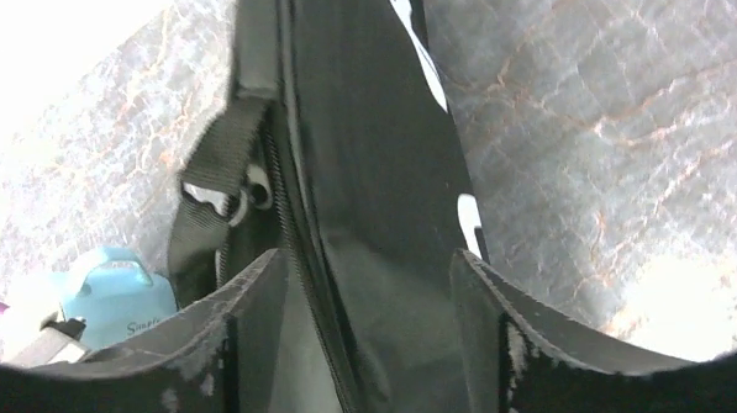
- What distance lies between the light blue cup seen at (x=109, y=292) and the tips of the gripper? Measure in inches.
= 12.8
